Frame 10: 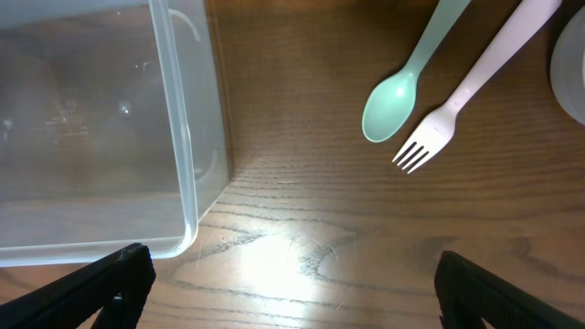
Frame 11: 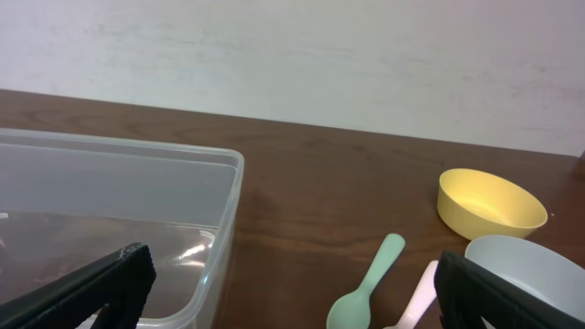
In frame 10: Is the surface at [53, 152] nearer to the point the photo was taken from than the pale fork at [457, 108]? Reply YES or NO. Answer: NO
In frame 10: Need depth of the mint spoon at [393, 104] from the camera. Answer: about 22.5 cm
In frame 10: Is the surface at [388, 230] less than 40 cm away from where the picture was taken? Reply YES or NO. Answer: YES
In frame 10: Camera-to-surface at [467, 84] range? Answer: about 21.9 cm
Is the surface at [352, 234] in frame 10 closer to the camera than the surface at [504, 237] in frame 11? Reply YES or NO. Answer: YES
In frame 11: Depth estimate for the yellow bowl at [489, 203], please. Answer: about 41.3 cm
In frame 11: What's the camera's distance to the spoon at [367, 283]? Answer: about 28.8 cm
